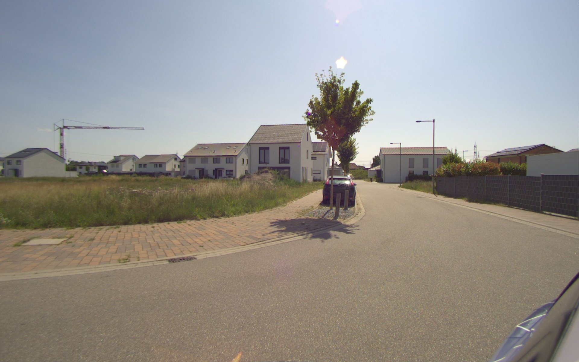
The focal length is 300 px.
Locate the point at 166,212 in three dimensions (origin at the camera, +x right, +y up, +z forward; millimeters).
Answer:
(-3769, -1064, 9477)

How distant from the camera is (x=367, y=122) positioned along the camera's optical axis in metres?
12.8

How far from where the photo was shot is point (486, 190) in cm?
1713

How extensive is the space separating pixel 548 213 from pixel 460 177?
10.5m

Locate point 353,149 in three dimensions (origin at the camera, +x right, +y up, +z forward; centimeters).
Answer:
(708, 278, 3118)

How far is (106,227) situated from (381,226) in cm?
789

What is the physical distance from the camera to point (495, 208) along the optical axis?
13.0m

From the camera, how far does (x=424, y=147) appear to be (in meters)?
67.4

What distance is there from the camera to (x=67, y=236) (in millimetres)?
7327

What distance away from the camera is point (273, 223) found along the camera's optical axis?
9.38 m

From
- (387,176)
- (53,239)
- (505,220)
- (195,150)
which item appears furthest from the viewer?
(195,150)

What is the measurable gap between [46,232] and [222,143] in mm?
72897

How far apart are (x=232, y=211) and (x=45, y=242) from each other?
5.57 m

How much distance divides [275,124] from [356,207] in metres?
36.9

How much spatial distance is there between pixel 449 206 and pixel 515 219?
448cm

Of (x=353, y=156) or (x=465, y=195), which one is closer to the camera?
(x=465, y=195)

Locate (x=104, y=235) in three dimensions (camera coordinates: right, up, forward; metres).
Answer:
(-4.57, -1.40, 7.54)

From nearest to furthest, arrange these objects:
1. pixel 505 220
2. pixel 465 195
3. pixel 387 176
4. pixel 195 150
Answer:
pixel 505 220 < pixel 465 195 < pixel 387 176 < pixel 195 150

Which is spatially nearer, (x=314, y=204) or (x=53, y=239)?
(x=53, y=239)

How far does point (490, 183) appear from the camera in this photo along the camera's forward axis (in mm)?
16664

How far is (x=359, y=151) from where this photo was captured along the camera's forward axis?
31359 mm

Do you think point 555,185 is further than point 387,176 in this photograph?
No

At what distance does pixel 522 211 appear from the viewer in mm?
11876
